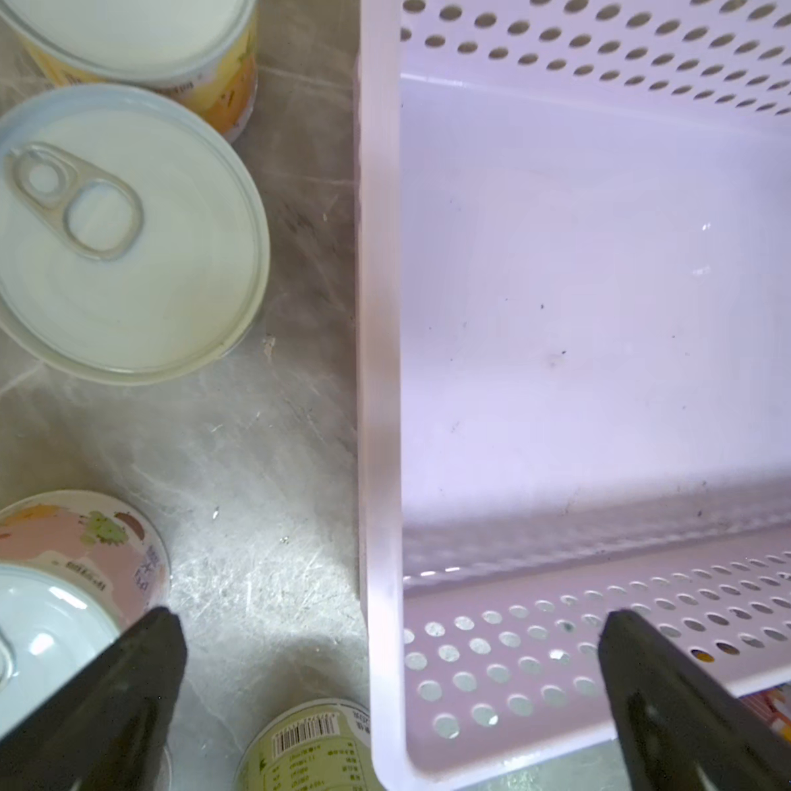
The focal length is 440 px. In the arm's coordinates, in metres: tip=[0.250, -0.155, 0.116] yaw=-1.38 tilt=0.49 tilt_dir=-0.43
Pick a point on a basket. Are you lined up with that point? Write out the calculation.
Basket: at (687, 388)
Going straight down, the gripper lands at: (312, 483)
Error right in the image ≈ 0.221 m
Error up in the image ≈ 0.034 m
Image right, in the arm's axes = (cos(yaw), sin(yaw)) = (cos(-1.38), sin(-1.38)) = (0.190, -0.982)
Image up, in the arm's axes = (-sin(yaw), cos(yaw)) = (0.982, 0.190)
Move = error right · image right + error up · image up = 0.221 · (0.190, -0.982) + 0.034 · (0.982, 0.190) = (0.075, -0.211) m
Goal = tip + move = (0.250, -0.155) + (0.075, -0.211) = (0.325, -0.366) m
Length of the move = √(0.075² + (-0.211)²) = 0.224 m
Lined up (within 0.02 m)? 0.224 ≥ 0.02, so no
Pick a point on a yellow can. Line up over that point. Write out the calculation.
Yellow can: at (177, 47)
Going straight down, the gripper lands at: (312, 483)
Error right in the image ≈ -0.043 m
Error up in the image ≈ 0.137 m
Image right, in the arm's axes = (cos(yaw), sin(yaw)) = (cos(-1.38), sin(-1.38)) = (0.190, -0.982)
Image up, in the arm's axes = (-sin(yaw), cos(yaw)) = (0.982, 0.190)
Move = error right · image right + error up · image up = -0.043 · (0.190, -0.982) + 0.137 · (0.982, 0.190) = (0.126, 0.068) m
Goal = tip + move = (0.250, -0.155) + (0.126, 0.068) = (0.376, -0.087) m
Length of the move = √(0.126² + 0.068²) = 0.143 m
Lined up before moving (within 0.02 m)? 0.143 ≥ 0.02, so no
